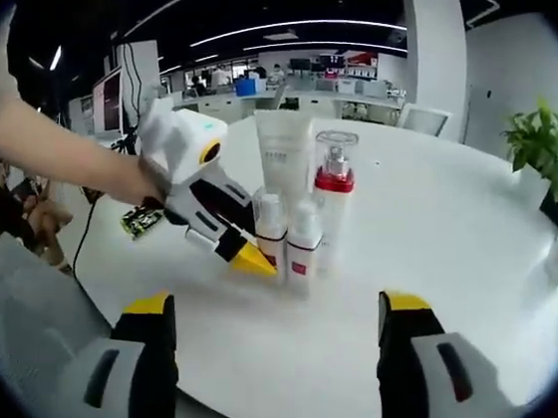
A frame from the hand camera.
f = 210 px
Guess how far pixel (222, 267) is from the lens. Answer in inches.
10.7 inches
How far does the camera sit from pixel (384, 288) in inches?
8.9 inches
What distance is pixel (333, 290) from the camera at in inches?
9.2 inches
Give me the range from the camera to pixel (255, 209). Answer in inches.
7.6 inches
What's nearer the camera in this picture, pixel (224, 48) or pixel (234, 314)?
Pixel (234, 314)
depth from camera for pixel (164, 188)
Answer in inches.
6.9 inches
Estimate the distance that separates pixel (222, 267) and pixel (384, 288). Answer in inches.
8.4 inches
